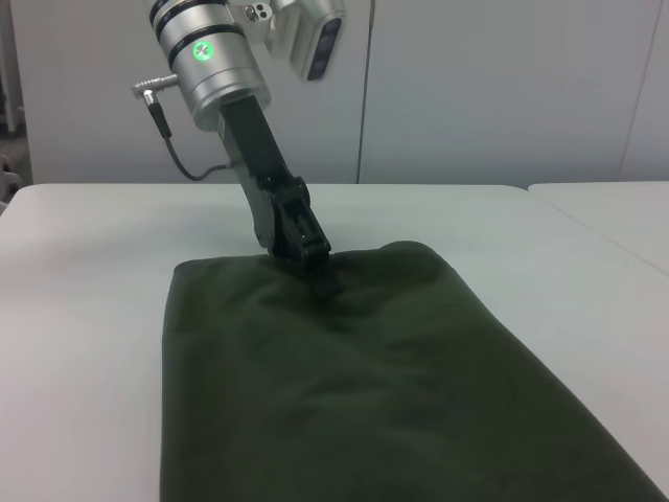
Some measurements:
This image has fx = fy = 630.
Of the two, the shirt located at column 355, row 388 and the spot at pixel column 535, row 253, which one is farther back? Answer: Probably the spot at pixel column 535, row 253.
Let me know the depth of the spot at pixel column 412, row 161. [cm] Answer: Estimated at 85.5 cm.
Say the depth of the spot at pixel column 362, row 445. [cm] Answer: Maybe 31.7 cm.
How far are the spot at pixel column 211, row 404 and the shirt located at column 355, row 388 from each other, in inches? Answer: 3.1 in
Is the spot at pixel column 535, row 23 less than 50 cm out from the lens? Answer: no
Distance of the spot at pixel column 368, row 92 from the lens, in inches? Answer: It's about 31.8 in away.
